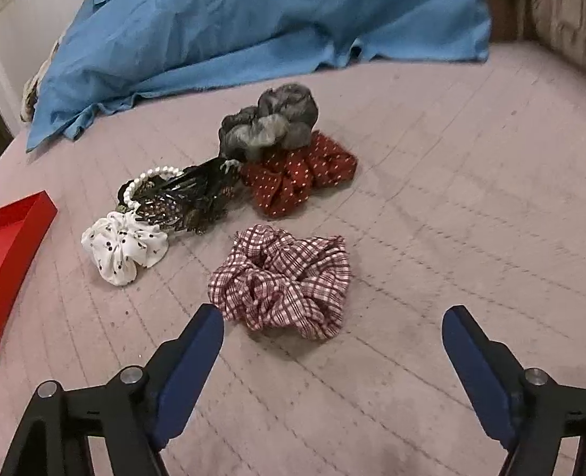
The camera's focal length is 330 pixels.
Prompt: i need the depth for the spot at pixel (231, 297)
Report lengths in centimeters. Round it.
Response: It's about 19 centimeters away.

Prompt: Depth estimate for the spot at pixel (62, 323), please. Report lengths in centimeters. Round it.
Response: About 23 centimeters from the camera.

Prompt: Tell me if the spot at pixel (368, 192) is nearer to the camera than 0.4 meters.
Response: Yes

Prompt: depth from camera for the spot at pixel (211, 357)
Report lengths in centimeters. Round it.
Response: Maybe 10 centimeters.

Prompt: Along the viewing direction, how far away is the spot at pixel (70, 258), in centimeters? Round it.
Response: The spot at pixel (70, 258) sits about 29 centimeters away.

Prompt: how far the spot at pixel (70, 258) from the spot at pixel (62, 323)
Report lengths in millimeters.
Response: Around 83 millimeters.

